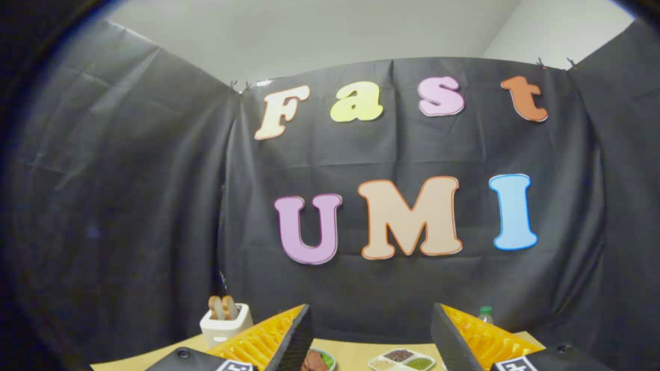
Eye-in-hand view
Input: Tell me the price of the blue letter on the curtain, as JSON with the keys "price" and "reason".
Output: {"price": null, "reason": "The photo doesn't show what the letter cost."}
Input: Give an estimate of the distance between the divided dish located at <401, 365> and the white box located at <226, 327>. Use meters.
Output: approximately 0.495 m
Input: the point at <352, 294> further than 2 m from cam
Output: nope
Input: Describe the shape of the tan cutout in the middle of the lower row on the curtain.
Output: It is shaped like a capital letter M.
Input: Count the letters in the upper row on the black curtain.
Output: There are four letters in the upper row.
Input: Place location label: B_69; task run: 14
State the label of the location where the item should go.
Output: B_69
